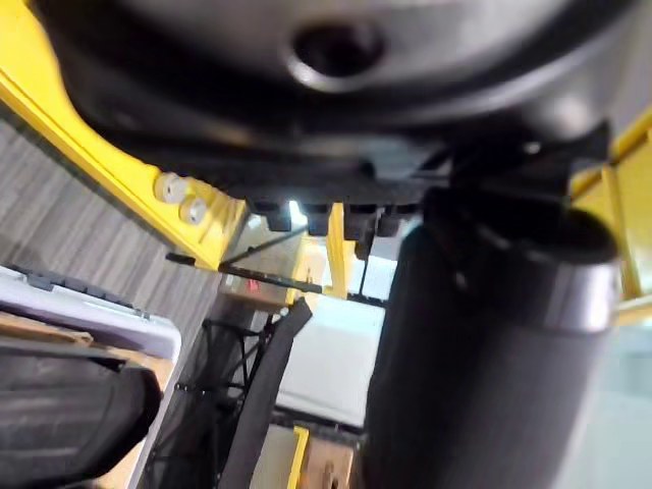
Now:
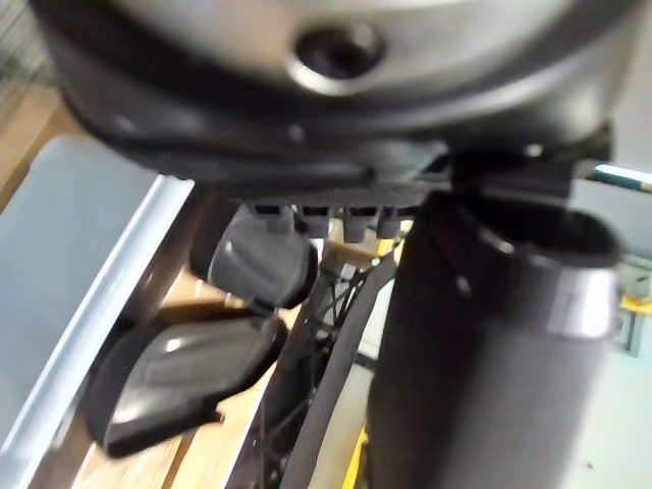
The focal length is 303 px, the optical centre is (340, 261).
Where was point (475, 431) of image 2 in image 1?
moved
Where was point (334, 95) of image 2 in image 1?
moved
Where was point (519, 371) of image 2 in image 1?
moved
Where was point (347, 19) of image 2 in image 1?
moved
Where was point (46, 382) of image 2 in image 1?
out of view
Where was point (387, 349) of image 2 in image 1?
on the gripper
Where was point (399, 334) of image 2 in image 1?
on the gripper
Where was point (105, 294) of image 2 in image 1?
out of view
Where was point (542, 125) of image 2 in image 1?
on the gripper
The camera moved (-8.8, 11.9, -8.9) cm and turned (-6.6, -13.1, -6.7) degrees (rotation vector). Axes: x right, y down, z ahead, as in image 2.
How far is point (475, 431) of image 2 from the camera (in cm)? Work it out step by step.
Same point in image 1: it moved, so can't triangulate
Depth ~ 5.1 cm
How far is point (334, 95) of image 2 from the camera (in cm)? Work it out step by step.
Same point in image 1: it moved, so can't triangulate
Depth ~ 4.6 cm
